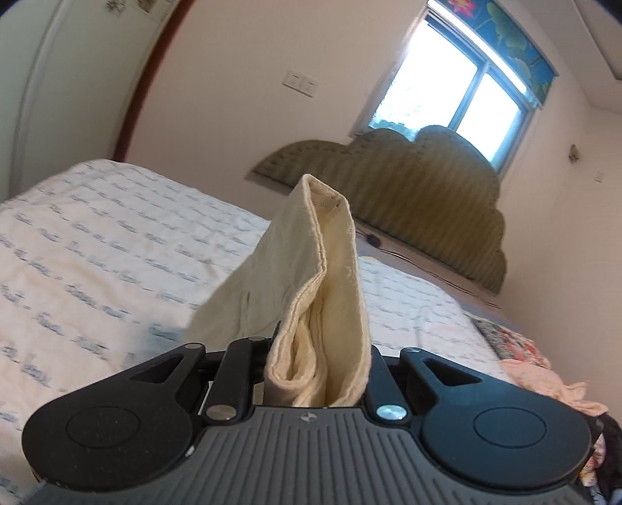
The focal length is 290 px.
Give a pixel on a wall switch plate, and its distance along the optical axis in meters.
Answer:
(299, 83), 1.328 meters

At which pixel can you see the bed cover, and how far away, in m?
(97, 252), 0.357 m

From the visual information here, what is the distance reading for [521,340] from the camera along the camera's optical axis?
1.222 metres

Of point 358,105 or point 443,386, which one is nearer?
point 443,386

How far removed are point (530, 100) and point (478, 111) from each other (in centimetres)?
54.6

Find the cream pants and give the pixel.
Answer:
(311, 310)

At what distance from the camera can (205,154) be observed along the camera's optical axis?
143.9cm

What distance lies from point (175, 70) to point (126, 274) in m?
1.411

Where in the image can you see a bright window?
[458,89]

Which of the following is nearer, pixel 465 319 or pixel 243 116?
pixel 465 319

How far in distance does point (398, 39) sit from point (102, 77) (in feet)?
5.097

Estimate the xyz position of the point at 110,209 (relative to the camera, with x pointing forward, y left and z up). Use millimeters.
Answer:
(460, 381, 101)

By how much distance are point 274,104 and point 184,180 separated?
2.145ft

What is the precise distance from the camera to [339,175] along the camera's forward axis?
153.9cm

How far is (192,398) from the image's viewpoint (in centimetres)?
7.2

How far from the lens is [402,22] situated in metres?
1.190

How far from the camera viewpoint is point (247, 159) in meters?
1.484

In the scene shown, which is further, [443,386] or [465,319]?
[465,319]

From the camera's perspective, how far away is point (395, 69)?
4.408ft

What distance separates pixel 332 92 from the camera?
4.503 feet

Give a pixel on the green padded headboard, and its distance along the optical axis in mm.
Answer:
(427, 202), 1668 mm

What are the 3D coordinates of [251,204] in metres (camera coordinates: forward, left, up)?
(1.599, 0.319, 0.323)
